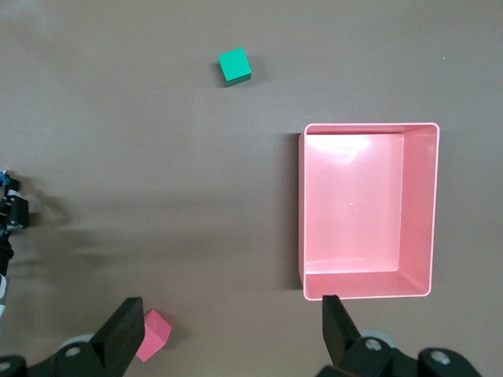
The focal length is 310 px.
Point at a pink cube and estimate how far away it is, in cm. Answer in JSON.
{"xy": [158, 329], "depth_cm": 61.1}
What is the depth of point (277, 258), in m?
0.651
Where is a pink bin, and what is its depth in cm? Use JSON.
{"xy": [367, 176], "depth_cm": 63.7}
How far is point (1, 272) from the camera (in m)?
0.500
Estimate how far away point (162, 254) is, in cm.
64.0
